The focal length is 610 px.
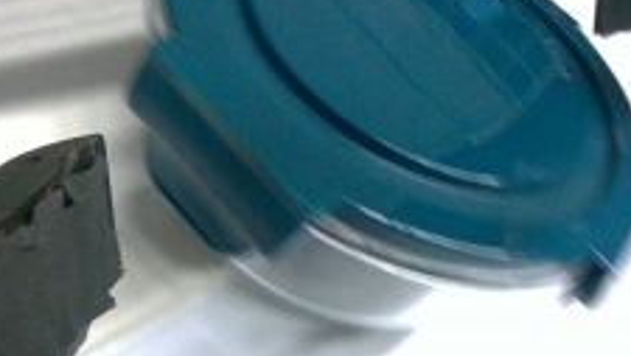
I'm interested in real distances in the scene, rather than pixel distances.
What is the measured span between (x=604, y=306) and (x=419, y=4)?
15.1 centimetres

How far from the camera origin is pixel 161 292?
170 mm

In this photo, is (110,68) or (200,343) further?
(110,68)

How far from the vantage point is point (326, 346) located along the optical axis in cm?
19.2

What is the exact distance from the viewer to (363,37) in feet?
0.557

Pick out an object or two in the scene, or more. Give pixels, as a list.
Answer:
- container (391, 99)

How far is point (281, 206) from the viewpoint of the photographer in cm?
13.1

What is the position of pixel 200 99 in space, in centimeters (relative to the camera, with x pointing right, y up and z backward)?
(-2.5, 1.8, -13.6)

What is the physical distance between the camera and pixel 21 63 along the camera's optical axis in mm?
196

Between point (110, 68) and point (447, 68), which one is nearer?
point (447, 68)

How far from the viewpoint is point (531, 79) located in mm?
186

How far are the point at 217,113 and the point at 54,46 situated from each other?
0.100 metres

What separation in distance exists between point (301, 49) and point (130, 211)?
69 millimetres

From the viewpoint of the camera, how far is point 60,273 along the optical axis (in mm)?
70

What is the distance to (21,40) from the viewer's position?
201mm

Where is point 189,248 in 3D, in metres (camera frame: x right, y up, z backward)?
(-0.036, -0.020, -0.180)
